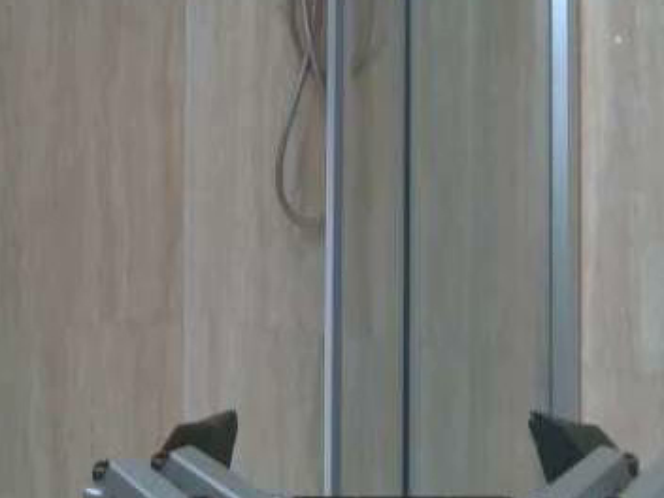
camera-to-pixel column 282, row 423 minus camera-to-pixel column 564, row 57? In centimeters, please. -> 37.8 centimeters
Could you work out the distance between pixel column 259, row 332 and pixel column 223, row 381? In centimeters, please. -> 13.1 centimeters
Depth to pixel column 259, row 332, please. In centimeters, please. -> 121.5 centimeters
Range to pixel column 99, row 353? In centimeters, please. -> 123.4 centimeters
In this picture, how far from the camera is pixel column 59, row 27? In centimeters, please. -> 116.5 centimeters
Distance of pixel column 223, row 381 from the lens? In centimeters, please. -> 127.8 centimeters
Quick sanity check: pixel column 17, row 199 more than 200 centimeters out from the camera? -> nope
